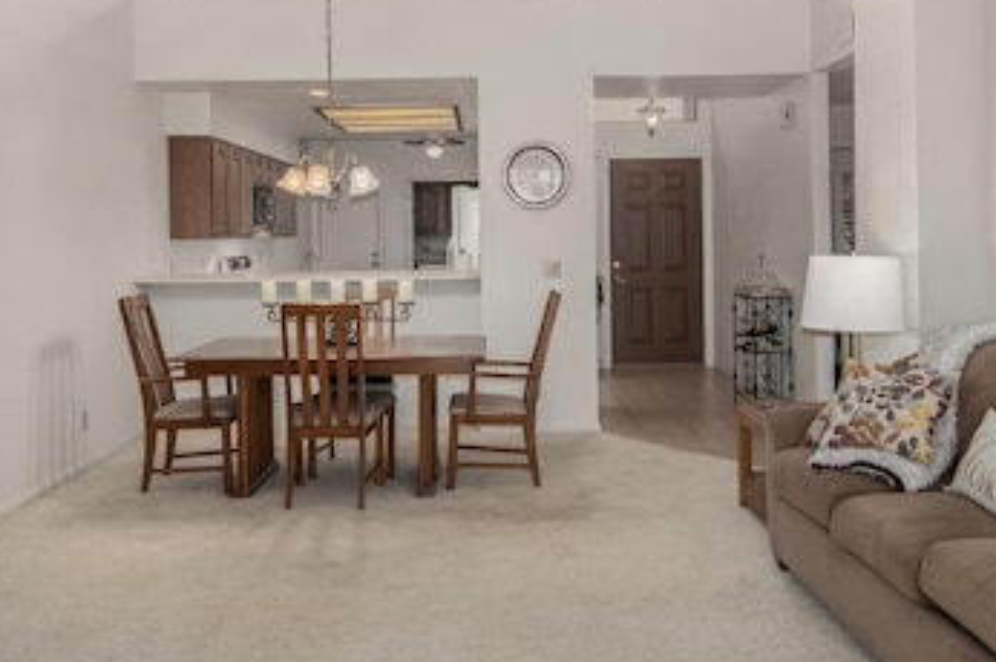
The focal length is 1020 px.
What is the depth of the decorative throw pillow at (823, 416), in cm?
371.5
